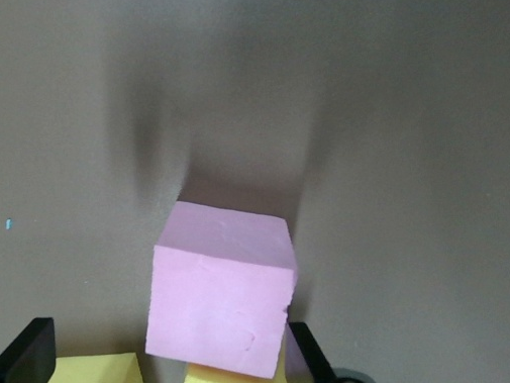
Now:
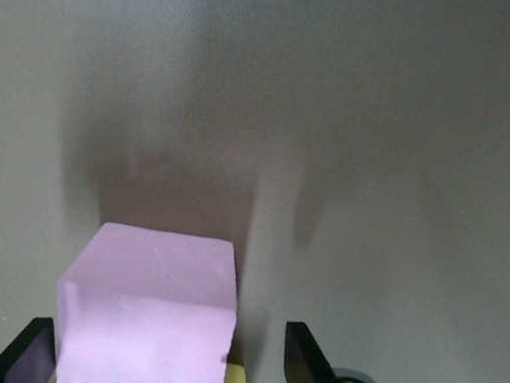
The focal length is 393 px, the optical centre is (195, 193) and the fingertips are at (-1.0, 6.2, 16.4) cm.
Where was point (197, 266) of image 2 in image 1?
[259, 237]
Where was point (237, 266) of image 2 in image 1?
[292, 238]
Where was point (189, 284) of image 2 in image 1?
[256, 250]
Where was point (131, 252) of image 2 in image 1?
[204, 225]
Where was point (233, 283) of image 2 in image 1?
[291, 250]
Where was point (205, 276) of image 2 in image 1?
[268, 244]
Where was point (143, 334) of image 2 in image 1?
[221, 289]
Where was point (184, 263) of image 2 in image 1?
[249, 234]
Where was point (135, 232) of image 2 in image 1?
[204, 210]
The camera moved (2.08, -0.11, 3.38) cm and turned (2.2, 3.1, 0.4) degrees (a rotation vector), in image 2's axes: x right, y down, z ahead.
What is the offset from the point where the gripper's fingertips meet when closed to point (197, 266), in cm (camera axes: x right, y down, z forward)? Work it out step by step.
In image 1: (259, 237)
Lens distortion: small
Corrected for the turn = (259, 237) rotated by (-2.2, -3.1, -0.4) degrees = (238, 252)
Shift in x = 238 - 197 = 41 px
Pixels from centre = 238 - 195 = 43 px
Depth = (focal length * move right - pixels from centre * move ahead) / shift = (393 * 2.08 - 43 * 3.38) / 41 = (817.44 - 145.34) / 41 = 672.1 / 41 = 16.4 cm
Right of the camera = (x - centre x) * depth / focal length = (197 - 195) * 16.4 / 393 = 0.1 cm
Down from the camera = (y - centre y) * depth / focal length = (266 - 193) * 16.4 / 393 = 3.0 cm
From the fingertips = (right, down, depth) - fingertips = (0.1, 3.0, 16.4) - (-1.0, 6.2, 16.4) = (1.1, -3.2, 0.0) cm
Between the fingers? no
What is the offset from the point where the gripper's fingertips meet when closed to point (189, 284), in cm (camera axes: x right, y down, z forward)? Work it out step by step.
In image 1: (256, 250)
Lens distortion: small
Corrected for the turn = (256, 250) rotated by (-2.2, -3.1, -0.4) degrees = (235, 265)
Shift in x = 235 - 189 = 46 px
Pixels from centre = 235 - 195 = 40 px
Depth = (focal length * move right - pixels from centre * move ahead) / shift = (393 * 2.08 - 40 * 3.38) / 46 = (817.44 - 135.2) / 46 = 682.24 / 46 = 14.8 cm
Right of the camera = (x - centre x) * depth / focal length = (189 - 195) * 14.8 / 393 = -0.2 cm
Down from the camera = (y - centre y) * depth / focal length = (284 - 193) * 14.8 / 393 = 3.4 cm
From the fingertips = (right, down, depth) - fingertips = (-0.2, 3.4, 14.8) - (-1.0, 6.2, 16.4) = (0.8, -2.8, -1.6) cm
Between the fingers? no
